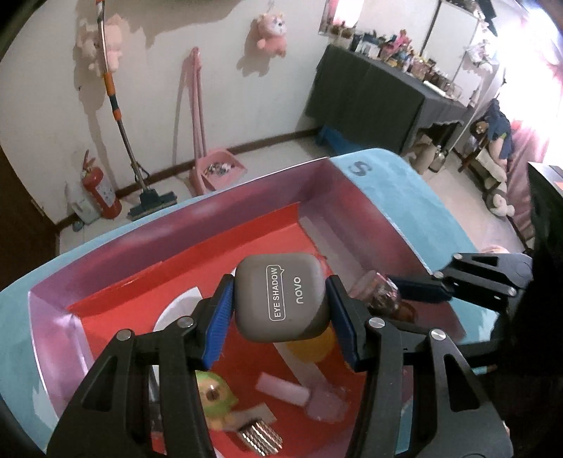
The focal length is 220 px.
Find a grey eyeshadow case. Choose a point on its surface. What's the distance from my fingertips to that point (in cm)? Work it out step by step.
Where the fingertips would meet: pixel (279, 281), depth ≈ 13.1 cm
Grey eyeshadow case: pixel (280, 296), depth ≈ 10.3 cm
Ahead = object depth - fingertip depth = 10.3 - 13.1 = -2.8 cm
Right of the fingertips ≈ 0.1 cm
Down from the fingertips ≈ 0.0 cm
Distance = sqrt(ahead^2 + right^2 + down^2) = sqrt((-2.8)^2 + 0.1^2 + 0.0^2) = 2.8 cm
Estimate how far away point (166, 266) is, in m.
0.163
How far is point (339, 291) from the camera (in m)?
0.098
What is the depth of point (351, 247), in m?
0.220
